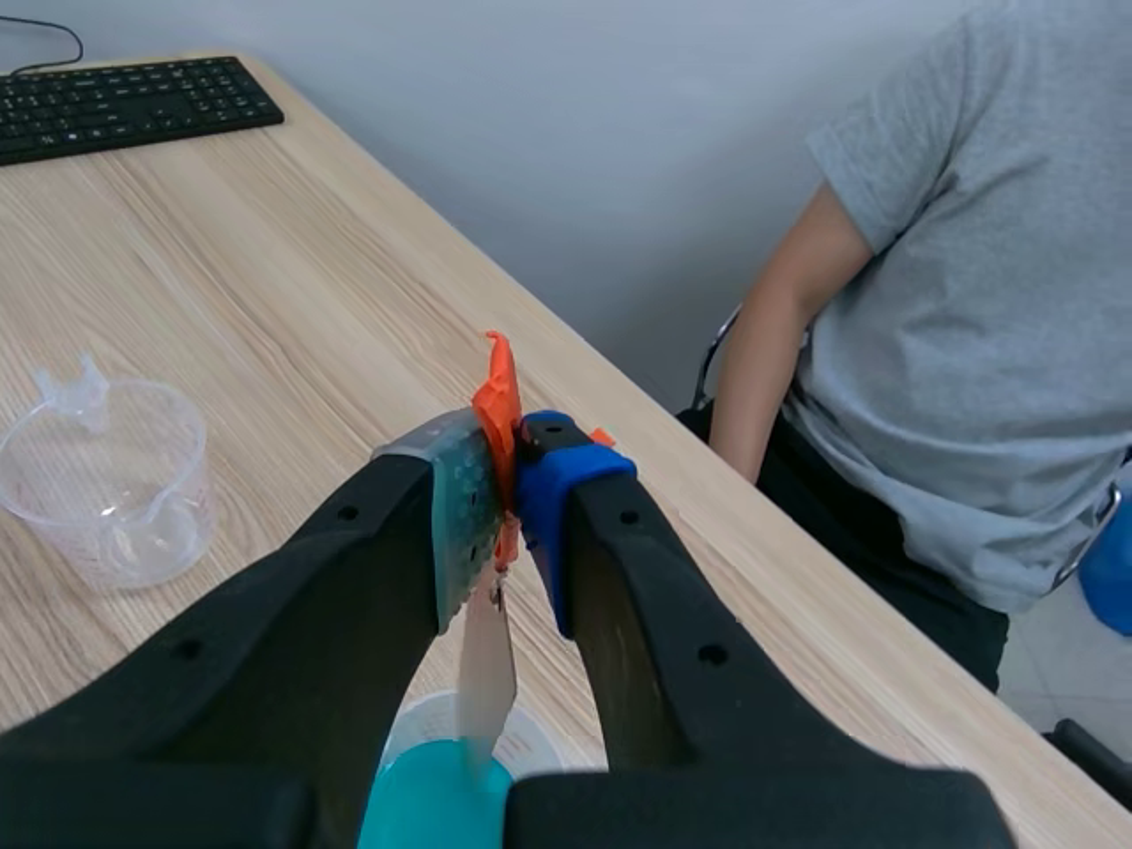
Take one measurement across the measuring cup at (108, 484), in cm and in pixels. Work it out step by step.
Actual span ~ 9.9 cm
Endpoints: (69, 559), (161, 384)
Span in the image = sqrt((161 - 69)**2 + (559 - 384)**2) = 198 px
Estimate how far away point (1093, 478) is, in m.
0.71
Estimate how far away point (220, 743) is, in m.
0.06
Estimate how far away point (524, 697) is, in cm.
40.0
